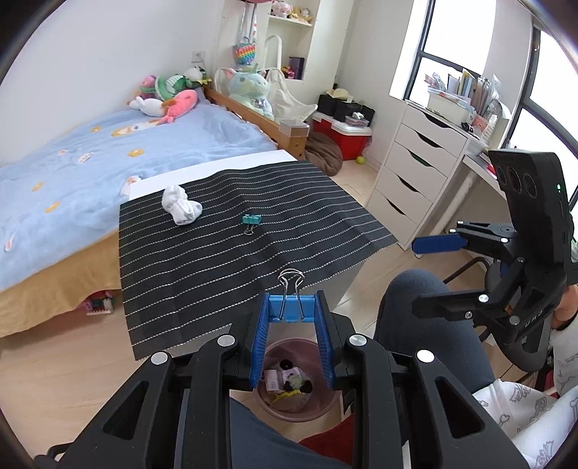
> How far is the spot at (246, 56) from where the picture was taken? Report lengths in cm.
It's 96.3 centimeters away.
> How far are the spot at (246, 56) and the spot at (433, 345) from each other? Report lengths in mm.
I'd say 1536 millimeters.
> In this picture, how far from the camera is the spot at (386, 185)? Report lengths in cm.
Around 105.9 centimeters.
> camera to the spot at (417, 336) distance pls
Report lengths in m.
Estimated at 0.261 meters.
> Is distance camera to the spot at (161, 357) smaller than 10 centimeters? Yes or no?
Yes.
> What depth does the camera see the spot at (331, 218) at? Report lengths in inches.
14.8 inches from the camera.
